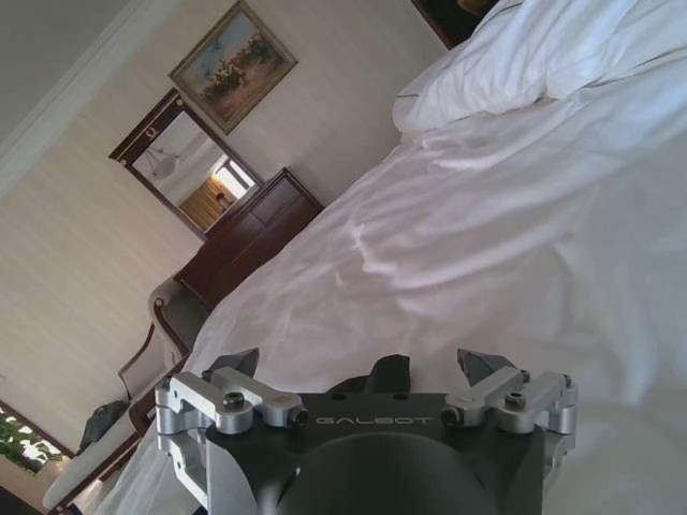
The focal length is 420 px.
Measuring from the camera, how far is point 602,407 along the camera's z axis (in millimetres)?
202

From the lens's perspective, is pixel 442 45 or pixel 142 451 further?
pixel 442 45

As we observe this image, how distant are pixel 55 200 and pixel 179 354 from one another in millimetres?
1702

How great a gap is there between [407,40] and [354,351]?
337.1cm

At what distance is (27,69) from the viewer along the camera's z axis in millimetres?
2731

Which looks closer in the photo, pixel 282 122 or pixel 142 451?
pixel 142 451

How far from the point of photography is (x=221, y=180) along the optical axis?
3377 mm

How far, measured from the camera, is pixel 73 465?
3139mm

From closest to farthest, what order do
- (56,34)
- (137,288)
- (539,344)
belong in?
(539,344) → (56,34) → (137,288)

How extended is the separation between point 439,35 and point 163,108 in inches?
85.53

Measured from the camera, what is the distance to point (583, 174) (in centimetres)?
38.8

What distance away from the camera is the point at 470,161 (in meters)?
0.630

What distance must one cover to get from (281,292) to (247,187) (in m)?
2.609

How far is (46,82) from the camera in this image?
2970 millimetres

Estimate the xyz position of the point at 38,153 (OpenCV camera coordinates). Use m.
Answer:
(-2.340, -0.841, 3.241)

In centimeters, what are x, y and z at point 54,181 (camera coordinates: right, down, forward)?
(-226.4, -63.7, 331.5)

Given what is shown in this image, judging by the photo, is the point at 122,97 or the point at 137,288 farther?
the point at 137,288

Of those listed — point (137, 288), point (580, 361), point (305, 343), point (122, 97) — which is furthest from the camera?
point (137, 288)

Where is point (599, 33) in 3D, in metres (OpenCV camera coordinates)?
(0.269, -0.236, 0.430)

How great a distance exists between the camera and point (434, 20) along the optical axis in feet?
10.238

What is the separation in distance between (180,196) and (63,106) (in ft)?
3.524

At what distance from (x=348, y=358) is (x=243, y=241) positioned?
2.712m

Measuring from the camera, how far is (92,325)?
3.591 m
